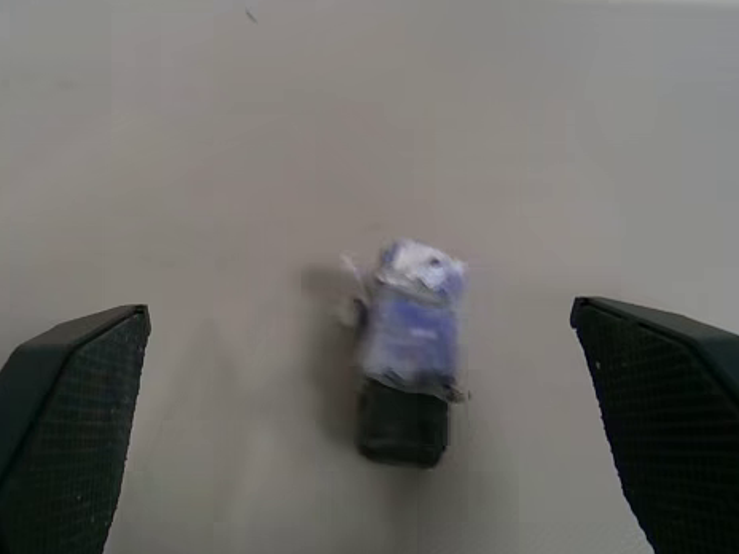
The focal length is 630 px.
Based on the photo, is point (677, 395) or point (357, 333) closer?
point (677, 395)

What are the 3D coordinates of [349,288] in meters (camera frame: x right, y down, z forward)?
(-0.005, 0.003, 0.148)

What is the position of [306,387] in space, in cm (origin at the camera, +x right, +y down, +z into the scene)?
(-1.3, 2.3, 12.8)

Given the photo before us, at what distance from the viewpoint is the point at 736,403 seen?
0.225 feet

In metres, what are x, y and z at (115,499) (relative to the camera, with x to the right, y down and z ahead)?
(-0.036, 0.031, 0.085)

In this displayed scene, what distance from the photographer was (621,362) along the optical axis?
0.092 metres

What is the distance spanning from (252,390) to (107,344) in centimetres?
4.8

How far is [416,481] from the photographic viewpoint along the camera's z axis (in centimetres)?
11.5

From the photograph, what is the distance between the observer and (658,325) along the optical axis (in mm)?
84

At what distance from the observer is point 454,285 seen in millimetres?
131

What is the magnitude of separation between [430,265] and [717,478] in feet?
0.232

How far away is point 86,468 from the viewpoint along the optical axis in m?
0.071

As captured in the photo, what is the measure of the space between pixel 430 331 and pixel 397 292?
0.011 m

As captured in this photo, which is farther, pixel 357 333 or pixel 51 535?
pixel 357 333

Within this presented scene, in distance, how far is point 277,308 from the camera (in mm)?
142

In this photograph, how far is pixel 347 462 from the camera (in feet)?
0.385

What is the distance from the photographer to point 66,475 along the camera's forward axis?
65mm
